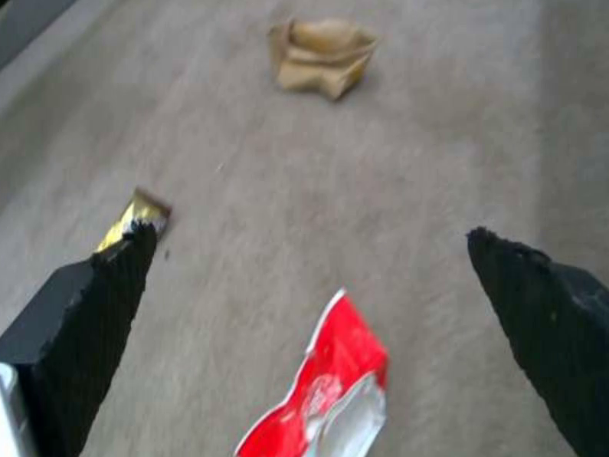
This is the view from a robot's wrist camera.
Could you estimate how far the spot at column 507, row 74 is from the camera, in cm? about 62.1 cm
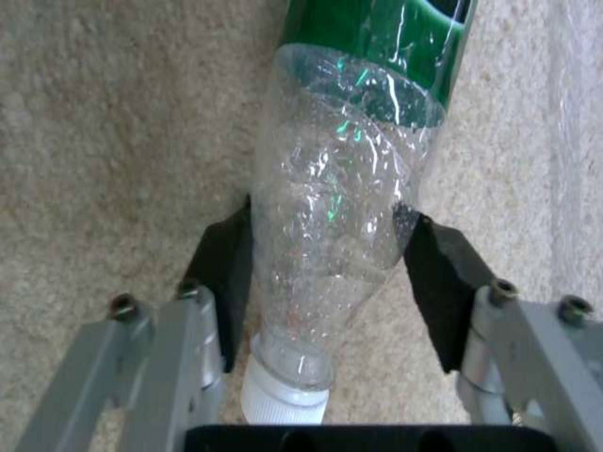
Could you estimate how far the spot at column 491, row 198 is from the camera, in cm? about 17.0 cm
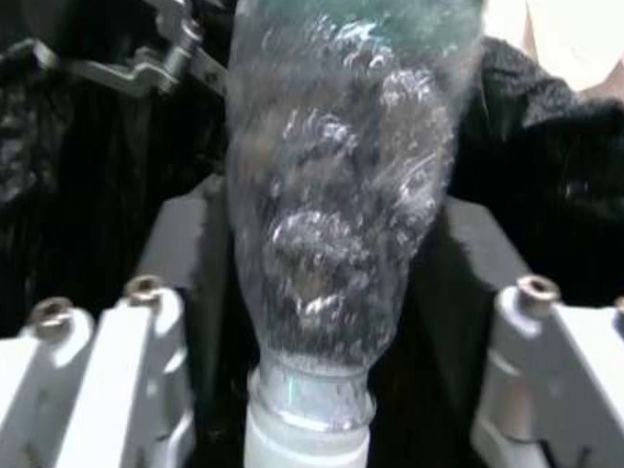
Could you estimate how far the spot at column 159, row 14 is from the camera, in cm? about 17.4 cm
